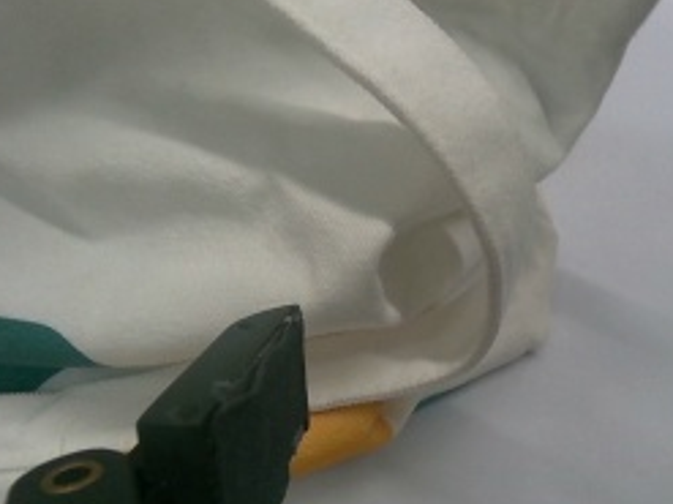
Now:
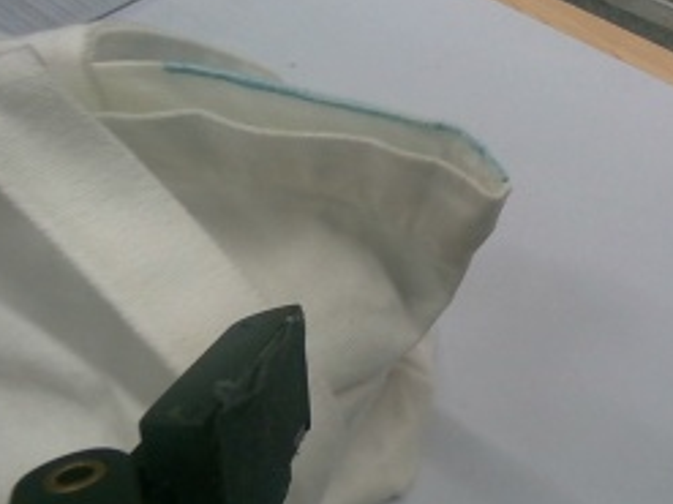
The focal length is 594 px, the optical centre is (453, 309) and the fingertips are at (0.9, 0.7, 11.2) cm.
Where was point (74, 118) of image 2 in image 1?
out of view
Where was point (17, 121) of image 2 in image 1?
out of view
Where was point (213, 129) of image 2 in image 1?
out of view
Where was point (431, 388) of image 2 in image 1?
[557, 237]
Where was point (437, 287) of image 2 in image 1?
[582, 97]
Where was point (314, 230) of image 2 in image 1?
[461, 39]
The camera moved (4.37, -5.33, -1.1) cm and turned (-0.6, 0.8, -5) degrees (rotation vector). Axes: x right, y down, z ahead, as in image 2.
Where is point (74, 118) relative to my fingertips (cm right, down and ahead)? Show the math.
Match in image 1: out of view, so can't triangulate
Estimated depth ≈ 12.0 cm
Right of the camera = (x - centre x) × depth / focal length = (74 - 453) × 12.0 / 594 = -7.7 cm
Down from the camera = (y - centre y) × depth / focal length = (118 - 309) × 12.0 / 594 = -3.9 cm
Offset = (right, down, depth) - fingertips = (-7.7, -3.9, 12.0) - (0.9, 0.7, 11.2) = (-8.6, -4.6, 0.8) cm
If I closed now, would that point be between the fingertips? no
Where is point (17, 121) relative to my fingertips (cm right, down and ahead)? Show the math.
Match in image 1: out of view, so can't triangulate
Estimated depth ≈ 11.8 cm
Right of the camera ≈ -8.8 cm
Down from the camera ≈ -3.8 cm
Offset = (right, down, depth) - fingertips = (-8.8, -3.8, 11.8) - (0.9, 0.7, 11.2) = (-9.7, -4.5, 0.6) cm
If I closed now, would that point be between the fingertips? no
